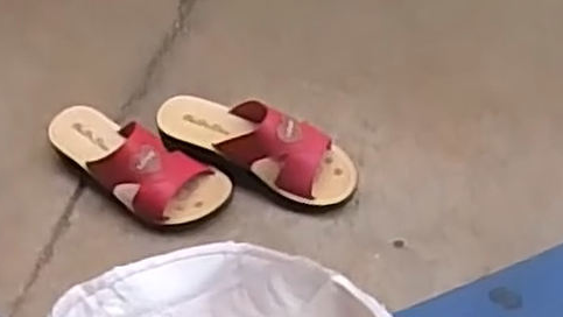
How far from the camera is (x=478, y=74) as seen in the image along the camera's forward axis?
1.013m

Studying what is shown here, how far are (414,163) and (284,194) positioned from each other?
0.148 m

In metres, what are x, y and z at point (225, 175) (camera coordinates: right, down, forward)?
(-0.059, 0.018, 0.935)

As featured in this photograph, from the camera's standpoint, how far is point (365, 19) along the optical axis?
1.081m

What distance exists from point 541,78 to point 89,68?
542 millimetres

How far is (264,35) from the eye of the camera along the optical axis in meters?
1.083

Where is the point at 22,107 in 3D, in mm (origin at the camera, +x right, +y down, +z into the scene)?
(-307, -60, 1045)

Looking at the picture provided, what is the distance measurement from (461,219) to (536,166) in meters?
0.112

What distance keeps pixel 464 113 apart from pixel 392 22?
160 mm

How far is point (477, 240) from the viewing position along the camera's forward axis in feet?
2.945

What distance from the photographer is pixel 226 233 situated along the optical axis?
919 millimetres

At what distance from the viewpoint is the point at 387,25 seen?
1069mm

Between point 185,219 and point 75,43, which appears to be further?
point 75,43

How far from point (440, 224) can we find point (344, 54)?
255 millimetres

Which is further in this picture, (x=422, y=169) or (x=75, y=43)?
(x=75, y=43)

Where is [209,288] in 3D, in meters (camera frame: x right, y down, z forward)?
(-0.030, 0.055, 0.371)

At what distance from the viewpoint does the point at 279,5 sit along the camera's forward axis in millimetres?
1112

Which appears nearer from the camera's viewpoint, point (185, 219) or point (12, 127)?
point (185, 219)

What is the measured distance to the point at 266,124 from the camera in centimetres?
89.4

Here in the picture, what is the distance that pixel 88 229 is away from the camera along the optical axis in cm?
93.9

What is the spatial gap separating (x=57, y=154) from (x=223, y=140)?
19.4 centimetres
